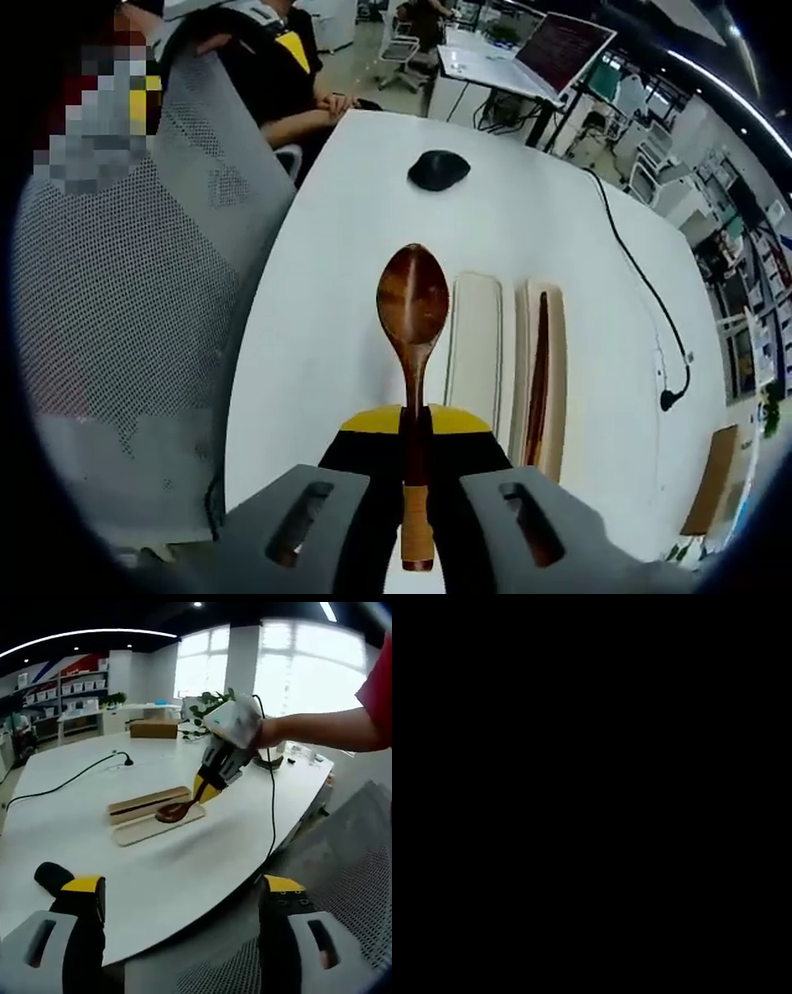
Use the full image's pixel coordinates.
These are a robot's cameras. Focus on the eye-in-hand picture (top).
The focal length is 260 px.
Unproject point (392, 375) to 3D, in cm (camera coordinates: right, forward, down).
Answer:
(-1.7, 22.4, 7.9)

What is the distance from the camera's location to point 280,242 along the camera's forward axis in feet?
0.876

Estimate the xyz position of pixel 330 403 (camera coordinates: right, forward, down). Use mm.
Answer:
(-70, 203, 100)

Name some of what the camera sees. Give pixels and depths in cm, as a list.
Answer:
- wooden spoon (412,309): 13.9 cm
- cutlery case (476,352): 24.5 cm
- white desk (357,249): 28.0 cm

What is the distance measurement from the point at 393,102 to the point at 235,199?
2.432m

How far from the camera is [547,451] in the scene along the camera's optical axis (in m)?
0.190

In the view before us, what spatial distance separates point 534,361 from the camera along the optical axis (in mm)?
243

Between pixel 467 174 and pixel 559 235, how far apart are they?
0.172 metres

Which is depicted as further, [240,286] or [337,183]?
[337,183]

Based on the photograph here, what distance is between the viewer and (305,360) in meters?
0.217

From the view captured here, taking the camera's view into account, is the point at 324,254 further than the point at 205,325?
Yes

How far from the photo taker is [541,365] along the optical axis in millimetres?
240

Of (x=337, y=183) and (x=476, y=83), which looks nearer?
(x=337, y=183)

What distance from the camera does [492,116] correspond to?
6.230 feet

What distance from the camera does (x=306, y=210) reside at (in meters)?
0.294

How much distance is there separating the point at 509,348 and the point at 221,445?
335 millimetres

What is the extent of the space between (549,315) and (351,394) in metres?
0.227

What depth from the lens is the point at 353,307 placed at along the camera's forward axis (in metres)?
0.248
